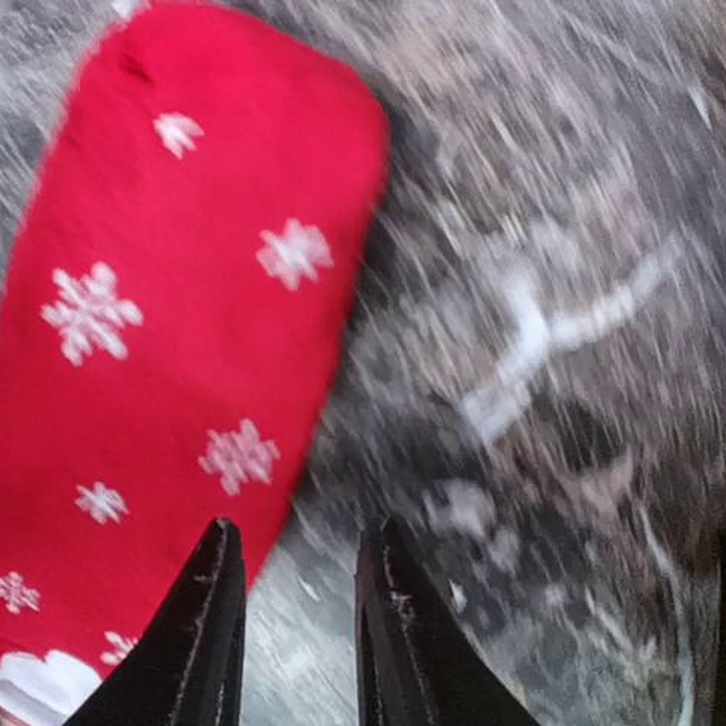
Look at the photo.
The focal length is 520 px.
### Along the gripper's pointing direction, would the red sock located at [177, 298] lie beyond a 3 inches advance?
No

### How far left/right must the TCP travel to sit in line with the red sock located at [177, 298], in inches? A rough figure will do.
Left: 1 inch

